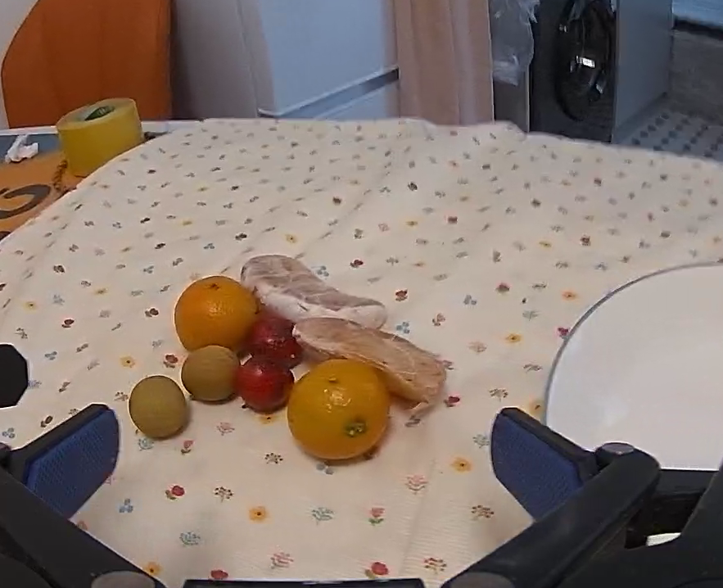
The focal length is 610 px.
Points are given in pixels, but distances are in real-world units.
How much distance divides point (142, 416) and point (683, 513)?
21.5cm

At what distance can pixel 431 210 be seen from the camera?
392 mm

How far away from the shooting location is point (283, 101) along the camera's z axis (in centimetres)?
100.4

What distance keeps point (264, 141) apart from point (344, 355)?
1.061 ft

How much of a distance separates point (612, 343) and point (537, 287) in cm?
8.7

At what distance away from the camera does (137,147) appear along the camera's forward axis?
0.49 meters

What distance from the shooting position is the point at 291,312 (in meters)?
0.29

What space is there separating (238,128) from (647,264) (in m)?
0.39

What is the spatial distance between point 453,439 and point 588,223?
0.19 metres

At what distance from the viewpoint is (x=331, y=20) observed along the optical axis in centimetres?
101.6

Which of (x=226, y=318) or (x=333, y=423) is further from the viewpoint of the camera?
(x=226, y=318)

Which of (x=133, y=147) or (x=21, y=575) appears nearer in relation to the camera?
(x=21, y=575)

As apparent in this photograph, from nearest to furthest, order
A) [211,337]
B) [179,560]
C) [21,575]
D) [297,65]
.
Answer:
[21,575], [179,560], [211,337], [297,65]

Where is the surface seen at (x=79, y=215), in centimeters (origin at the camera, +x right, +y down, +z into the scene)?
(-19.7, -5.4, 39.5)

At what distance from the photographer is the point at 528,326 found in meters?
0.29

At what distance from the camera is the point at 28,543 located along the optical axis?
0.197ft

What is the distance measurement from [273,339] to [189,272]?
10.4cm

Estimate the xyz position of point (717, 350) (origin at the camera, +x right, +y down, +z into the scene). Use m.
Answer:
(0.161, 0.027, 0.242)

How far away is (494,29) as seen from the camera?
134.5 centimetres

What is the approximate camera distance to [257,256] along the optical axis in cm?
33.6

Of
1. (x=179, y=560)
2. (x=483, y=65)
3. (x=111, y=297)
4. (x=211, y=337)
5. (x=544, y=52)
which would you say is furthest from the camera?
(x=544, y=52)

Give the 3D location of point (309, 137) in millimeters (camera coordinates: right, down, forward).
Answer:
(-44, -135, 517)

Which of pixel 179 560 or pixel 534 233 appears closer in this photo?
pixel 179 560
